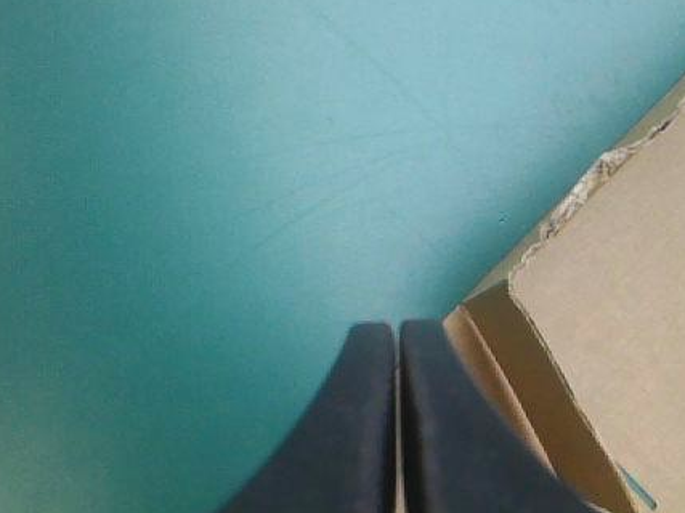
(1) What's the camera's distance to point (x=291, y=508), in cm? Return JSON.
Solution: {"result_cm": 7.5}
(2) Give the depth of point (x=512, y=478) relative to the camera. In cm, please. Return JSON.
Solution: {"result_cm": 7.8}
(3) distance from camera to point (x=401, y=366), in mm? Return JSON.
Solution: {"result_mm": 104}
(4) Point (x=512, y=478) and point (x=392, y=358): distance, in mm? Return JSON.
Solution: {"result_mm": 30}
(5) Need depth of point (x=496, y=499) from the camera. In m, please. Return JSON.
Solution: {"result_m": 0.074}
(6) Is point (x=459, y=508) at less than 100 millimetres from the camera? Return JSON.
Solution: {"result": true}
